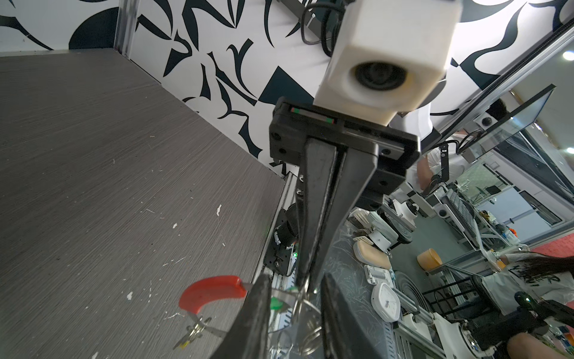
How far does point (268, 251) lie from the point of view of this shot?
Approximately 543 millimeters.
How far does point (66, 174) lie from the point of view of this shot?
Approximately 378 millimeters.
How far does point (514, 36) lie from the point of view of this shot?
Approximately 535 millimeters.
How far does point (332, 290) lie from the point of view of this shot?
Approximately 78 millimeters.
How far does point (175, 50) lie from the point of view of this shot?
Approximately 696 millimeters.
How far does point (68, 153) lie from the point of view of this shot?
Approximately 400 millimeters.
